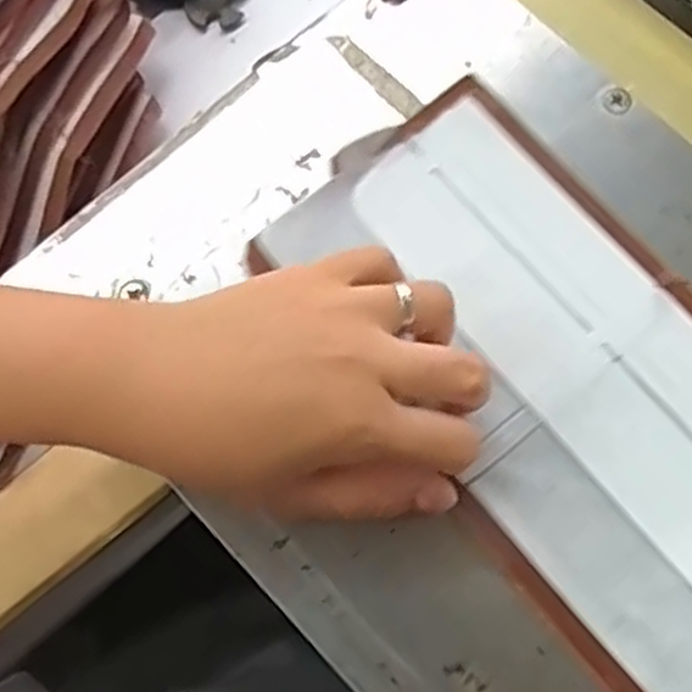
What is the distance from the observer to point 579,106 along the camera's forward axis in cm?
35.1

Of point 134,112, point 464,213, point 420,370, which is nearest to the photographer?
point 420,370

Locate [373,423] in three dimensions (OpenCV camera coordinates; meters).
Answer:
(0.008, 0.023, 0.260)

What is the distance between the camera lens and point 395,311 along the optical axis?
0.28 m

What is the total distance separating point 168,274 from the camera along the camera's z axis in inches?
13.24

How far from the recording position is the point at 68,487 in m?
0.43

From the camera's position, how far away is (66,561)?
427 millimetres

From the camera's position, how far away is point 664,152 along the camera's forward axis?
34.6 centimetres

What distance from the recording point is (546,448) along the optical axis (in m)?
0.31

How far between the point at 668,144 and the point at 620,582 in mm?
176

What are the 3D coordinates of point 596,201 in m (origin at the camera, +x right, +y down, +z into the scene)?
(0.100, -0.058, 0.340)

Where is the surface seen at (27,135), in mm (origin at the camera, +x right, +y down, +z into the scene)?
(-159, -106, 426)

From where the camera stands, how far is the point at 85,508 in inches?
16.96

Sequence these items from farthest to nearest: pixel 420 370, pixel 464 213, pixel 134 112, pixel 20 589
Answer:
pixel 134 112 → pixel 20 589 → pixel 464 213 → pixel 420 370

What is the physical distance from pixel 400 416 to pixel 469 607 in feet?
0.27

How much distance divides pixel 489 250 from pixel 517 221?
17 millimetres

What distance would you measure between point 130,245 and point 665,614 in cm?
23.8

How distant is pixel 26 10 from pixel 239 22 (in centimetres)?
13.3

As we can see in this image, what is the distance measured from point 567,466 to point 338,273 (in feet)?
0.36

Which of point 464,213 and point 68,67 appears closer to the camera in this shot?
point 464,213

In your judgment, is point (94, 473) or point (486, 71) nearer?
point (486, 71)

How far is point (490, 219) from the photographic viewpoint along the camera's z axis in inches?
13.33
